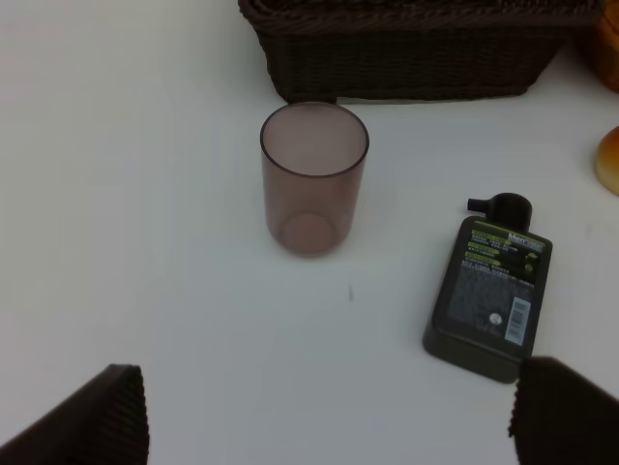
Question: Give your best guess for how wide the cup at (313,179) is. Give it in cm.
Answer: About 6.6 centimetres

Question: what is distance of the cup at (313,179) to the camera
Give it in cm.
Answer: About 35.4 centimetres

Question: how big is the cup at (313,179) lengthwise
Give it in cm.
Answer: About 10.8 centimetres

